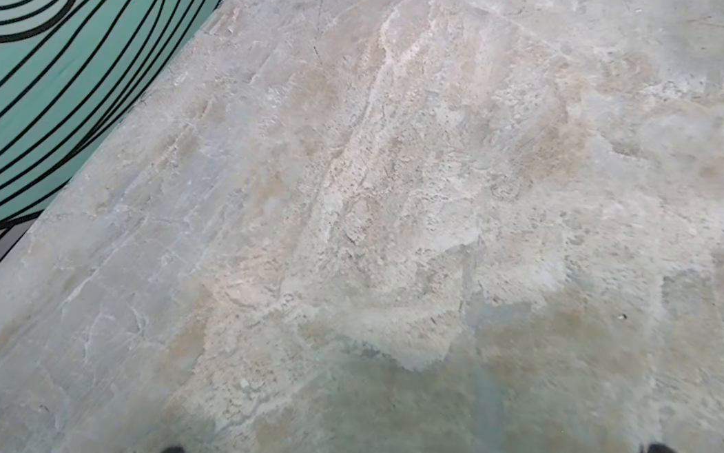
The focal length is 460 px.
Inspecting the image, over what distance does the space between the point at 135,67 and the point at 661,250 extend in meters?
0.332

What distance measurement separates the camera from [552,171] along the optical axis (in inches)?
7.68

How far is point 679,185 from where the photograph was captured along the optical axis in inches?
7.09

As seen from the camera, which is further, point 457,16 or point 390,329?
point 457,16

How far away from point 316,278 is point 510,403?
0.085 m

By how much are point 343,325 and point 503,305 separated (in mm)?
60

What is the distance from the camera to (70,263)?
218 mm

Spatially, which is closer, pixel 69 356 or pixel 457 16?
pixel 69 356

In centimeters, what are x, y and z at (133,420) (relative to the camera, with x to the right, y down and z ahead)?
(-7.8, 6.2, 17.6)

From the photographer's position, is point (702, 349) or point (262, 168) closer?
point (702, 349)

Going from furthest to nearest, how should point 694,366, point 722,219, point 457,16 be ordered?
1. point 457,16
2. point 722,219
3. point 694,366

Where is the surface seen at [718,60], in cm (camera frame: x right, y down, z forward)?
(18.0, -7.8, 21.0)

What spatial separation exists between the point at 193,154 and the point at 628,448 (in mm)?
217

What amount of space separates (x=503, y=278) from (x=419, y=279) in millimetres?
32

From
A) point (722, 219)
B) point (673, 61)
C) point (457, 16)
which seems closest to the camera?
point (722, 219)

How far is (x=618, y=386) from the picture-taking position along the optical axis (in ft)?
0.486

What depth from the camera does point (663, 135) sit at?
0.193 metres

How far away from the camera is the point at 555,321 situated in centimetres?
16.3

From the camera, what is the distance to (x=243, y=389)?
174 mm

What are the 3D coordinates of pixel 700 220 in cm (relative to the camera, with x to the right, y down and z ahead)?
(13.5, -0.2, 17.0)

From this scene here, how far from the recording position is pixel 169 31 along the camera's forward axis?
13.64 inches

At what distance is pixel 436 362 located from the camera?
0.164 m

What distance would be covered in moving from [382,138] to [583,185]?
0.094 meters
